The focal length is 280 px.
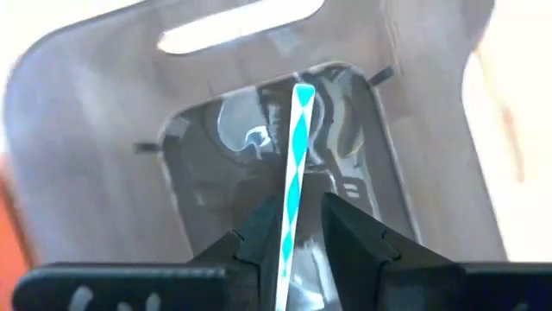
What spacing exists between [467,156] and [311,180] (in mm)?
88

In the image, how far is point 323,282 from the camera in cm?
15.3

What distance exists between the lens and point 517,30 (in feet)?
0.502

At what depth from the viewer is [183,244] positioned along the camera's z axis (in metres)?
0.153

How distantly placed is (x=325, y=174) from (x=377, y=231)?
80 mm

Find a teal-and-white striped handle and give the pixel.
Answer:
[297,147]

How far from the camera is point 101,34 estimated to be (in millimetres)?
149

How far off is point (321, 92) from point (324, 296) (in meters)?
0.112

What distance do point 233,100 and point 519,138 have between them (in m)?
0.161

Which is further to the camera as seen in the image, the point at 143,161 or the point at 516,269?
the point at 143,161

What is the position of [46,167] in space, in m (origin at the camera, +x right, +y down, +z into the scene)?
(-0.126, 0.005, 0.150)

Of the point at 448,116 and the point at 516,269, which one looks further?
the point at 448,116

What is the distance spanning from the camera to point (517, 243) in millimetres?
156

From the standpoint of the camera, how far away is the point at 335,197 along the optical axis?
0.330 ft

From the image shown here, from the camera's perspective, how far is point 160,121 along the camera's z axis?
0.151m

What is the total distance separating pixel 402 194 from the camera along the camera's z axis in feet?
0.505

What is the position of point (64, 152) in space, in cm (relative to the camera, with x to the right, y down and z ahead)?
(-11.6, -0.3, 15.0)
